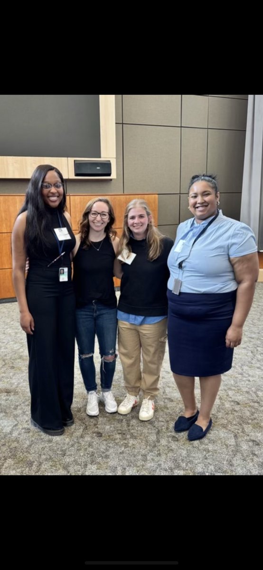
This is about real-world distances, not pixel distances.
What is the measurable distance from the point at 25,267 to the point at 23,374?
1.24 m

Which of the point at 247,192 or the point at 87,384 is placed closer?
the point at 87,384

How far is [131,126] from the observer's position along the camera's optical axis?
5234 millimetres

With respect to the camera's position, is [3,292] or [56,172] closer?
[56,172]

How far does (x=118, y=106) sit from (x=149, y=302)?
12.9 feet

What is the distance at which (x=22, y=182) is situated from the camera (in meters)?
4.76

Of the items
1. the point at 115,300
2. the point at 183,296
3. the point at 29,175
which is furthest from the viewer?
the point at 29,175

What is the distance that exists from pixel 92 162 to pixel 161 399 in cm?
337

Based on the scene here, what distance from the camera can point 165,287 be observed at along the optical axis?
207cm

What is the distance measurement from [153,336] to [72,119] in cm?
363

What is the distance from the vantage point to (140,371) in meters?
2.28

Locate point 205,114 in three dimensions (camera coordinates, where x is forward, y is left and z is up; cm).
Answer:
(563, -112, 256)

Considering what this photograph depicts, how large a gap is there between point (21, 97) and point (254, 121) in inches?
135

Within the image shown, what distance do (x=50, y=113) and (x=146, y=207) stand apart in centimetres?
324

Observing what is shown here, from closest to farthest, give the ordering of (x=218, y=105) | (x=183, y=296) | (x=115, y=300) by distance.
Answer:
(x=183, y=296) → (x=115, y=300) → (x=218, y=105)

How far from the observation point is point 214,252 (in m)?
1.70

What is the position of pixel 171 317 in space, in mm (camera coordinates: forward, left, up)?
(1929, -206, -165)

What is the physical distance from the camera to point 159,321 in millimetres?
2098

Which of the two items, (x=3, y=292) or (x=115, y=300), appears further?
(x=3, y=292)

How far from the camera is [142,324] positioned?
2.11m

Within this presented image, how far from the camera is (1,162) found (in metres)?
4.48

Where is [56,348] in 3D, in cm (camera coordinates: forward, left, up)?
(200, 40, -34)

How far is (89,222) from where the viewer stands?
2.06 meters
